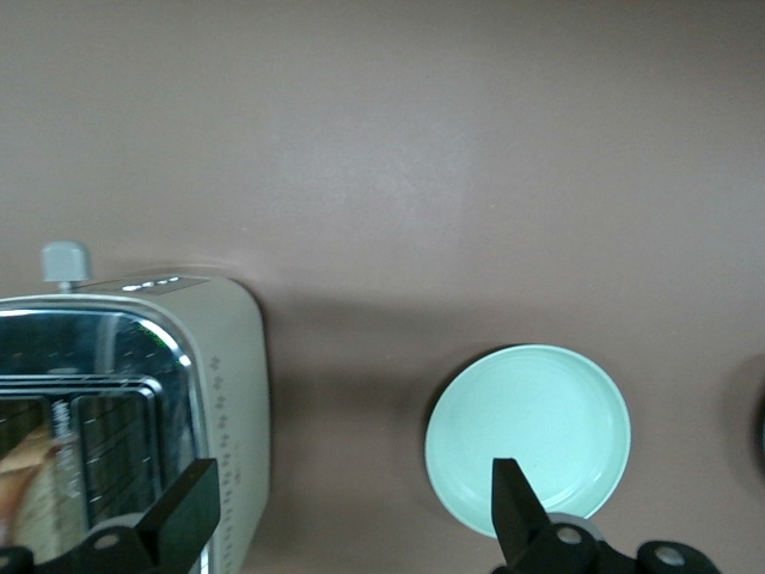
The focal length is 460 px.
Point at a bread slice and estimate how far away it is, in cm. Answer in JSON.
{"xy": [41, 511], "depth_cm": 24.7}
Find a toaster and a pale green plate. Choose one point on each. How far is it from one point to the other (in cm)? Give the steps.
Toaster: pixel (134, 376), depth: about 25.8 cm
Pale green plate: pixel (538, 405), depth: about 45.8 cm
Gap in the image plane: about 29.9 cm
Depth gap = 45.8 - 25.8 = 20.0 cm
Straight-line distance = sqrt(gap in the image plane^2 + depth gap^2) = sqrt(29.9^2 + 20.0^2) = 36.0 cm
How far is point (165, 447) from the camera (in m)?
0.266
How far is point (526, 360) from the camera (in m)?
0.449
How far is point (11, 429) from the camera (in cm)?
28.0
